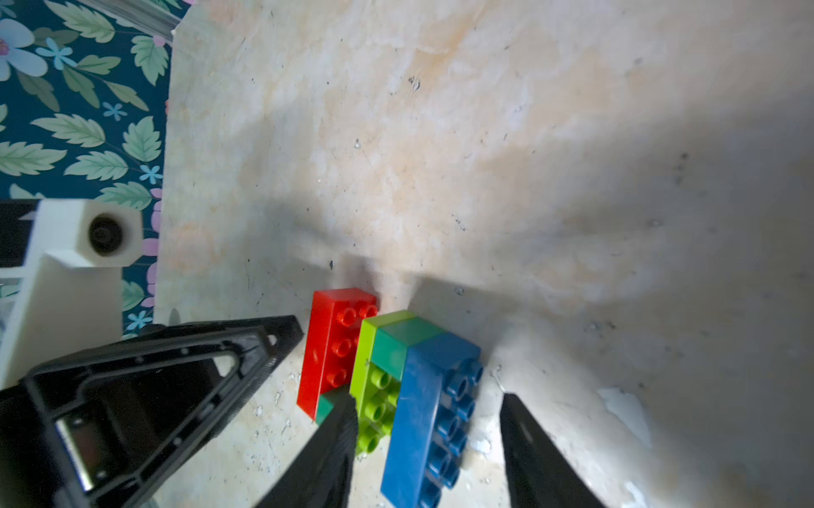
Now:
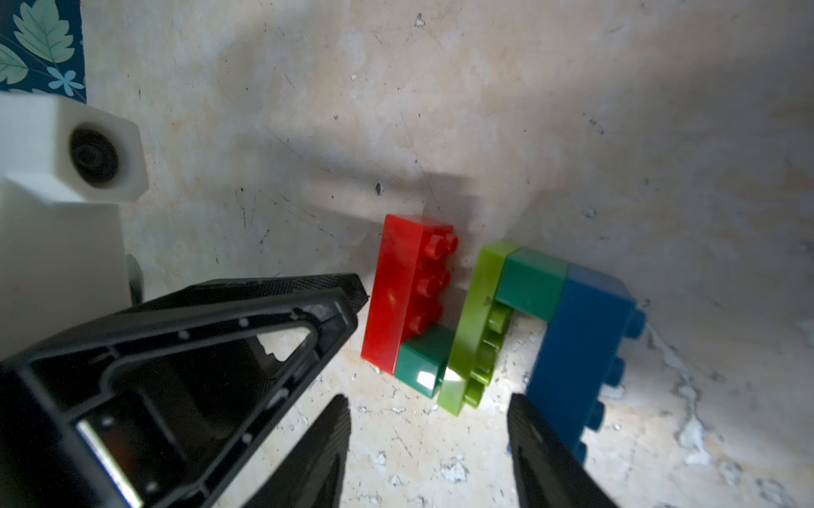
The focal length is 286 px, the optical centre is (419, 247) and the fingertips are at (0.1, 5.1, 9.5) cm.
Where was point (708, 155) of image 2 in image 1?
[528, 250]
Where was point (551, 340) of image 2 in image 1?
[402, 396]
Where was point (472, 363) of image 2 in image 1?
[359, 412]
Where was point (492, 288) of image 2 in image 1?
[369, 351]
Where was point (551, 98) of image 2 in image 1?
[433, 203]
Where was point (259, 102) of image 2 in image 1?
[263, 195]
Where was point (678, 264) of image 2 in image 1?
[517, 336]
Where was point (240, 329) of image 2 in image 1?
[181, 356]
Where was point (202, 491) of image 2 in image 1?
[138, 481]
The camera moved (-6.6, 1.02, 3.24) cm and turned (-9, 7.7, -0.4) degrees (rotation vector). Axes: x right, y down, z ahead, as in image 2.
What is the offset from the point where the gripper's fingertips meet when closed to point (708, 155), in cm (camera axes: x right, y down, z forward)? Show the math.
In image 1: (528, 250)
Lens distortion: small
With the camera's turn undone = (528, 250) rotated by (9, -7.7, 0.4) degrees = (487, 206)
Parallax in x = 487 - 708 = -221 px
Pixels from centre = 487 - 419 = 68 px
Depth = (focal length * move right - pixels from centre * move ahead) / parallax = (286 * (-6.6) - 68 * 3.24) / (-221) = (-1887.6 - 220.32) / (-221) = -2107.92 / (-221) = 9.5 cm
Right of the camera: about 9.6 cm
Down from the camera: about -2.9 cm
From the fingertips = (right, down, depth) - fingertips = (9.6, -2.9, 9.5) - (0.1, 5.1, 9.5) = (9.5, -8.0, 0.0) cm
Between the fingers? no
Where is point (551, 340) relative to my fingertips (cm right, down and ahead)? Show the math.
In image 1: (402, 396)
Lens distortion: small
With the camera's turn undone = (402, 396) rotated by (9, -7.7, 0.4) degrees = (364, 344)
Parallax in x = 364 - 551 = -187 px
Pixels from centre = 364 - 419 = -55 px
Depth = (focal length * move right - pixels from centre * move ahead) / parallax = (286 * (-6.6) - (-55) * 3.24) / (-187) = (-1887.6 - (-178.2)) / (-187) = -1709.4 / (-187) = 9.1 cm
Right of the camera: about 4.2 cm
Down from the camera: about 2.8 cm
From the fingertips = (right, down, depth) - fingertips = (4.2, 2.8, 9.1) - (0.1, 5.1, 9.5) = (4.1, -2.3, -0.4) cm
Between the fingers? no
